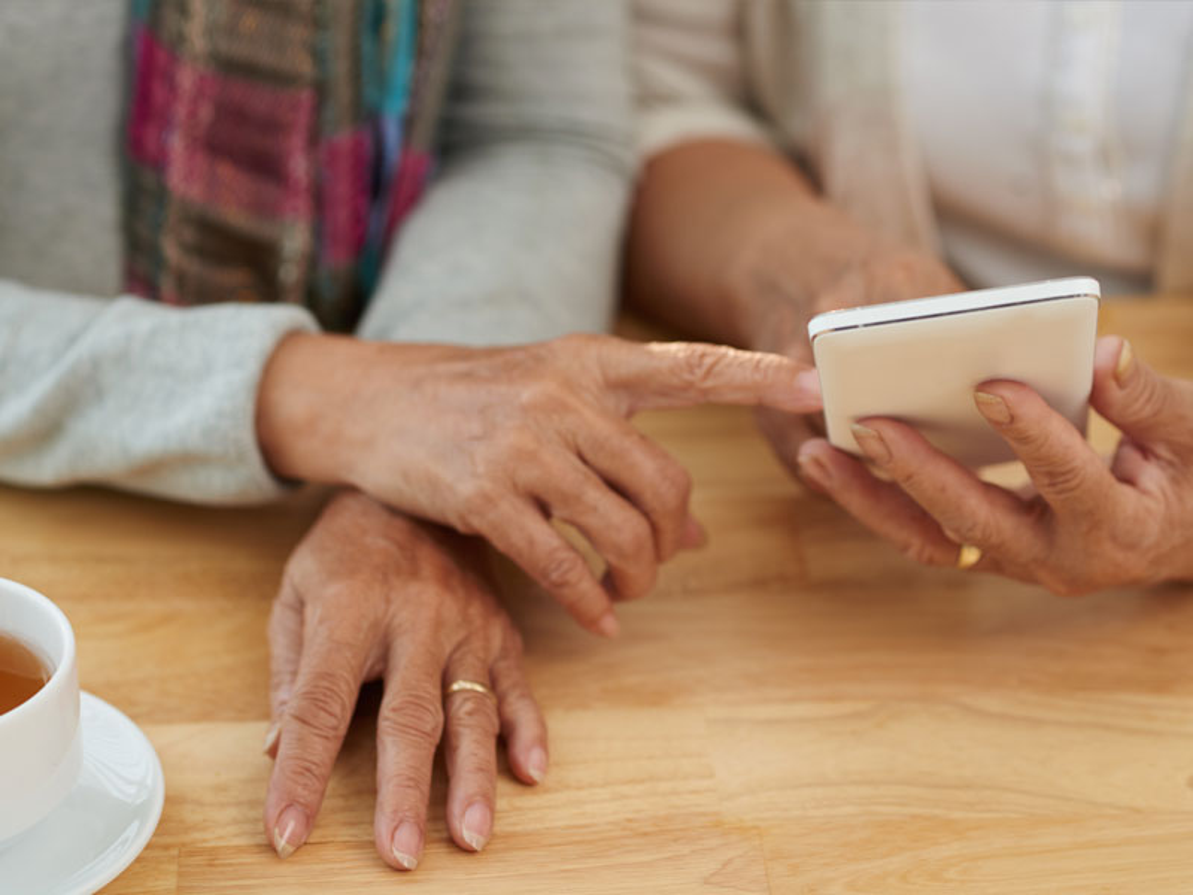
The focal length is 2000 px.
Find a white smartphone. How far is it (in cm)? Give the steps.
Location: (958, 360)
Edges: (820, 384), (1095, 336)
Size in pixels = sqrt((1095 - 820)**2 + (384 - 336)**2) = 279 px
Physical size ~ 7.2 cm
Depth = focal length * physical size / size in pixels = 2000 * 7.2 / 279 = 51.6 cm
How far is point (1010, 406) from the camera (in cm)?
52.2
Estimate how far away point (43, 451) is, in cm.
60.8
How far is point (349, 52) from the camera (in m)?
0.683
